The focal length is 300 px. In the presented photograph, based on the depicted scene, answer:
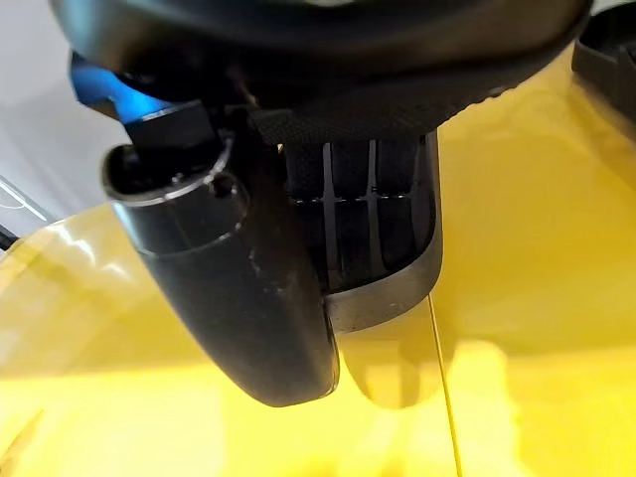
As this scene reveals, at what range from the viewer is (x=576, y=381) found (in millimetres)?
121

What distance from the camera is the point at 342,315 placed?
9.1cm

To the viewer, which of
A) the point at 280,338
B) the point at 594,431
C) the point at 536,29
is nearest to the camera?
the point at 536,29

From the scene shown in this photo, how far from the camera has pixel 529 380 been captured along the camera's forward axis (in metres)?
0.126

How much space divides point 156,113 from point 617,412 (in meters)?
0.172

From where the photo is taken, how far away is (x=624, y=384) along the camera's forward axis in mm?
114

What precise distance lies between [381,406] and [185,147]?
0.130 meters

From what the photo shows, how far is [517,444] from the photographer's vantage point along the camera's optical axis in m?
0.115

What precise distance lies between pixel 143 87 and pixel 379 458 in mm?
144

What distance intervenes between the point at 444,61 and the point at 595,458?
14.3 centimetres

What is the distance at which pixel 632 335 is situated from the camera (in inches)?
4.83

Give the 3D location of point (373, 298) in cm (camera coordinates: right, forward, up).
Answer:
(1.7, 9.1, -1.5)

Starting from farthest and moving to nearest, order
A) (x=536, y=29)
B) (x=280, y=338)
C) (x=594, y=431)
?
(x=594, y=431) → (x=280, y=338) → (x=536, y=29)

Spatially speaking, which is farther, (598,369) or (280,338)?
(598,369)

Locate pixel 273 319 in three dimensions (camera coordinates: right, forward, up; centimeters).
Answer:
(-0.9, 6.1, -1.5)

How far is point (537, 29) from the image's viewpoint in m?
0.041

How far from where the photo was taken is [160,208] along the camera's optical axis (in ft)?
0.151

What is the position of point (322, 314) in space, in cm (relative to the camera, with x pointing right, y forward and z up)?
(0.1, 7.3, -1.6)

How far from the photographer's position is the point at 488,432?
0.119 metres

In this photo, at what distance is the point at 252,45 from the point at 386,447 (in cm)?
14.2

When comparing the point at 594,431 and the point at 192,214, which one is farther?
the point at 594,431

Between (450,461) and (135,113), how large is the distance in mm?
149
